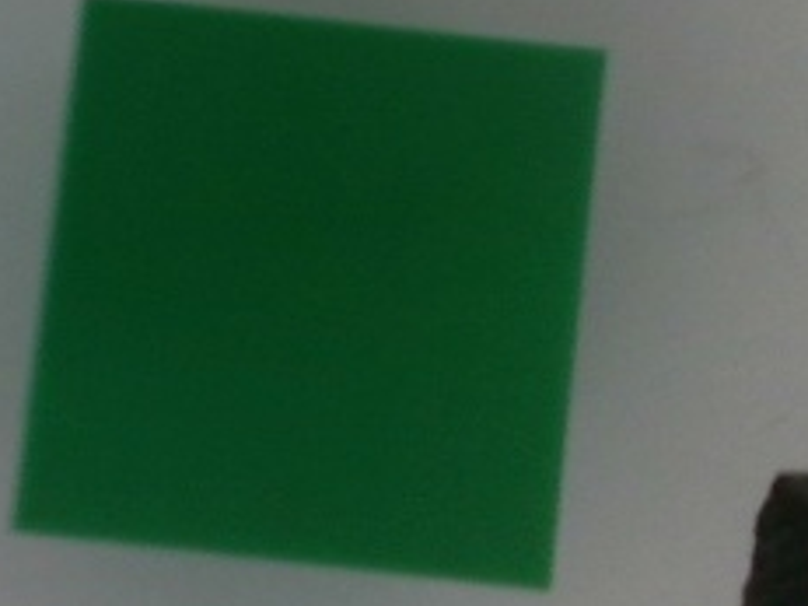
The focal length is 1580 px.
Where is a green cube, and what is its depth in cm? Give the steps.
Pixel: (299, 390)
Edges: (281, 555), (340, 22)
Apparent span = √((340 - 281)² + (555 - 22)²) = 536 px
Physical span ≈ 4.9 cm
Distance from the camera = focal length · physical span / apparent span = 1580 · 4.9 / 536 = 14.4 cm
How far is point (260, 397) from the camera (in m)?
0.144
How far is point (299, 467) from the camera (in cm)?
14.5
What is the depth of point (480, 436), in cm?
14.9
